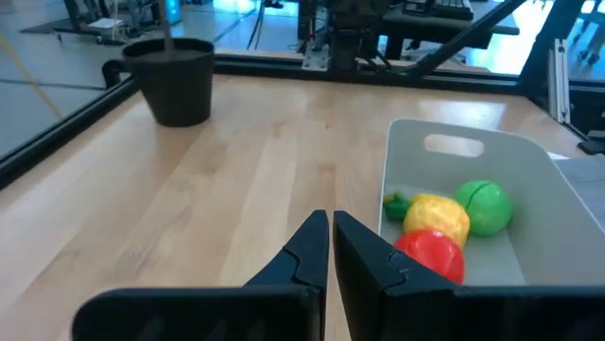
How far are point x=57, y=95 and point x=542, y=252 from each other?
(A) 1083 centimeters
(B) 592 centimeters
(C) 324 centimeters
C
Depth of point x=542, y=252 from the viewer?
(A) 91 centimeters
(B) 13 centimeters
(C) 48 centimeters
(D) 25 centimeters
D
camera to point x=181, y=173 distance pls
(A) 35 centimeters
(B) 25 centimeters
(C) 18 centimeters
(D) 50 centimeters
A
How far off is point x=57, y=95 from whoever took this picture?
(A) 124 centimeters
(B) 249 centimeters
B
